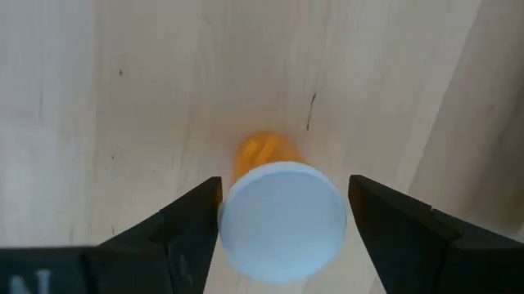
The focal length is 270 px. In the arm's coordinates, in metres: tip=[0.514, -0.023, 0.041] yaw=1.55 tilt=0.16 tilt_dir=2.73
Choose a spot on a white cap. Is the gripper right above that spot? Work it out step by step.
White cap: at (281, 220)
Going straight down, the gripper lands at: (286, 190)
Offset right in the picture ~ -0.005 m
Offset up in the picture ~ -0.001 m
Picture right, in the arm's axes = (cos(yaw), sin(yaw)) = (cos(1.55), sin(1.55)) = (0.021, 1.000)
Picture up, in the arm's axes = (-sin(yaw), cos(yaw)) = (-1.000, 0.021)
Move = offset right * picture right + offset up * picture up = -0.005 * (0.021, 1.000) + (-0.001) * (-1.000, 0.021) = (0.001, -0.005) m
Target = tip + move = (0.514, -0.023) + (0.001, -0.005) = (0.515, -0.028) m
Distance to move = sqrt(0.001**2 + (-0.005)**2) = 0.005 m
Lined up (within 0.02 m)? 0.005 < 0.02, so yes
